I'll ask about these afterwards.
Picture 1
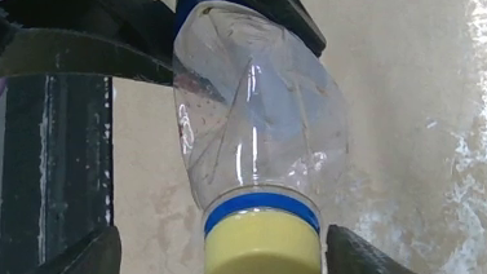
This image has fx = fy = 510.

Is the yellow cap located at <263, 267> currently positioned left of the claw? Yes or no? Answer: no
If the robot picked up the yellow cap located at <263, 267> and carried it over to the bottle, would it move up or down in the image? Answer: up
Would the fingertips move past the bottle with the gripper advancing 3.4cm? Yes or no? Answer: yes
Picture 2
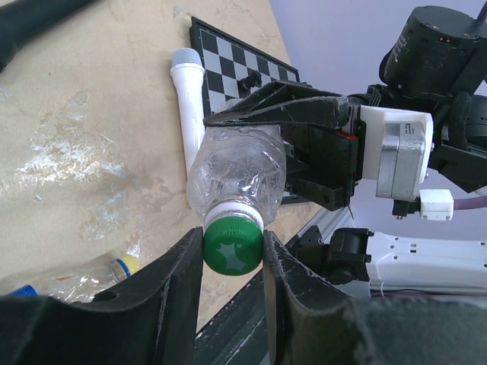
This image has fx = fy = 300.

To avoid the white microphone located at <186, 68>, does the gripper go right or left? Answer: right
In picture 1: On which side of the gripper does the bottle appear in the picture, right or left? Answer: right
